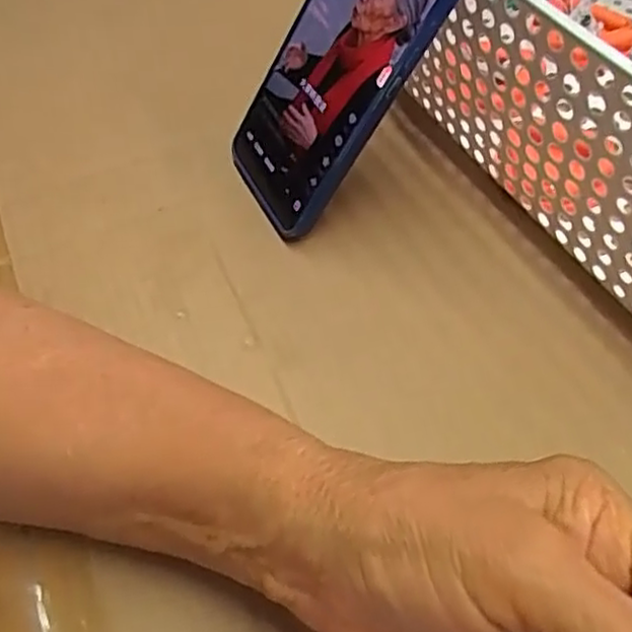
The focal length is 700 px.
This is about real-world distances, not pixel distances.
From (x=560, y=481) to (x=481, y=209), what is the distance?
19.1 cm

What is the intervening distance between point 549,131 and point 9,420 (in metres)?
0.237

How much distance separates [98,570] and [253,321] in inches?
4.71

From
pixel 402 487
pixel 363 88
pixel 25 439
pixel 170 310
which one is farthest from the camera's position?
pixel 170 310

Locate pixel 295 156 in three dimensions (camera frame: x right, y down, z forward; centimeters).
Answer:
(-1.0, -7.9, 33.9)

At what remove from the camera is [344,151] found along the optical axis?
1.034ft

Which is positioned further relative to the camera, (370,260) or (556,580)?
(370,260)

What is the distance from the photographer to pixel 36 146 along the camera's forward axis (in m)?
0.396

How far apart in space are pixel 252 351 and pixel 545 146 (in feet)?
0.524

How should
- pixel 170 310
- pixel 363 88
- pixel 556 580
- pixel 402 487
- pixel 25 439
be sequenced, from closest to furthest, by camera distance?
pixel 556 580
pixel 402 487
pixel 25 439
pixel 363 88
pixel 170 310

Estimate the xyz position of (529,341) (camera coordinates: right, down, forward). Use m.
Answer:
(0.097, 0.011, 0.317)

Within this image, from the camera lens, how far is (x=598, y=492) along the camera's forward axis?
204 millimetres

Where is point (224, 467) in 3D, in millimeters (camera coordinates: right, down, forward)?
(-27, 45, 217)

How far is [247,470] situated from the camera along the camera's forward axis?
0.215 metres

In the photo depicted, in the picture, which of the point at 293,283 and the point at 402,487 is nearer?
the point at 402,487

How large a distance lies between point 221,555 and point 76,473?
5.5 centimetres

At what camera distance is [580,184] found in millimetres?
293

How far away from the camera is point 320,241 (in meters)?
0.352

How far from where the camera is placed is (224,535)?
22.3 centimetres

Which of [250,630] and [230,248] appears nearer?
[250,630]

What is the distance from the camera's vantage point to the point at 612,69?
0.239 meters

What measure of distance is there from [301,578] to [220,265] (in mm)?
173

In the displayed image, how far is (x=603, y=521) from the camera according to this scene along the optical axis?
0.200m
